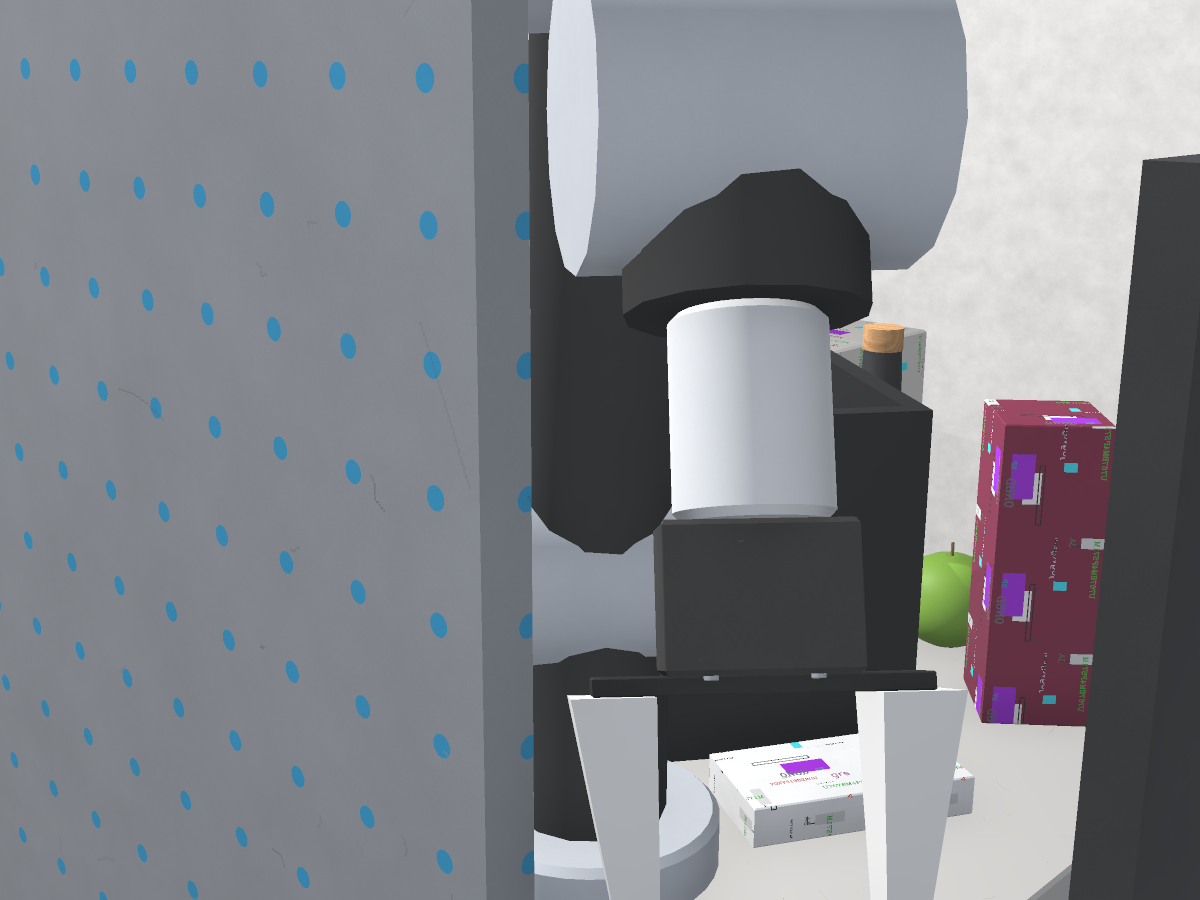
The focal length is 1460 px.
depth excess of the surface at [894, 625] over the surface at [315, 737] ... 421 mm
extra depth of the box at [1037, 560] over the surface at [546, 361] ... 279 mm
closest to lens, the surface at [736, 857] or the surface at [746, 392] ... the surface at [746, 392]
real distance the surface at [315, 737] to the box at [1037, 560] ... 580 mm
the surface at [660, 824] distance to camera ... 770 mm
direct distance the surface at [792, 769]–the surface at [746, 392] ... 452 mm
the surface at [792, 769] distance from lens ... 852 mm
